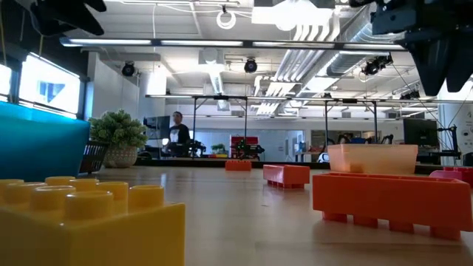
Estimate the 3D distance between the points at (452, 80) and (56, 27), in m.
0.554
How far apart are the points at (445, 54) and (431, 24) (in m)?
0.054
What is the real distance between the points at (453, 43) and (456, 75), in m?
0.070
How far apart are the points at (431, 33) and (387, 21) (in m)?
0.047
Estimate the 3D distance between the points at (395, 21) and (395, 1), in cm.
8.1
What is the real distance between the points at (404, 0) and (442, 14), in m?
0.086
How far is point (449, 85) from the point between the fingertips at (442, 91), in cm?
1.9
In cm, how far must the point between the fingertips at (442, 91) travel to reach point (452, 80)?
2.2
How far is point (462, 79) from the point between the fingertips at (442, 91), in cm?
2.4
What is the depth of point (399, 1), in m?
0.300
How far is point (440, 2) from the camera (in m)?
0.235
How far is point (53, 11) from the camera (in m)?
0.308
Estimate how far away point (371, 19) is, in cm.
33.9
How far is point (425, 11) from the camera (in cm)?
22.7
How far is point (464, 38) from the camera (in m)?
0.294
